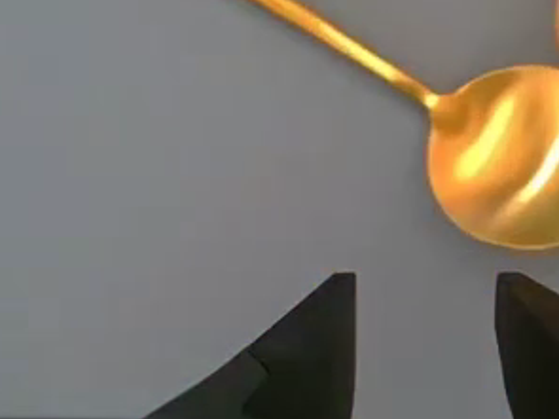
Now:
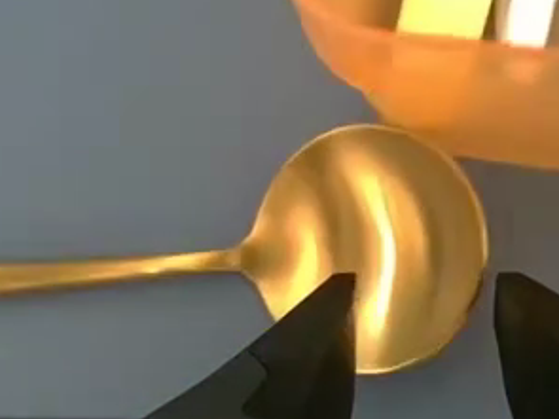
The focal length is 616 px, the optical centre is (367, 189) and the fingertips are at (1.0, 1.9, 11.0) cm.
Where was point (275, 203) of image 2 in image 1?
[484, 86]
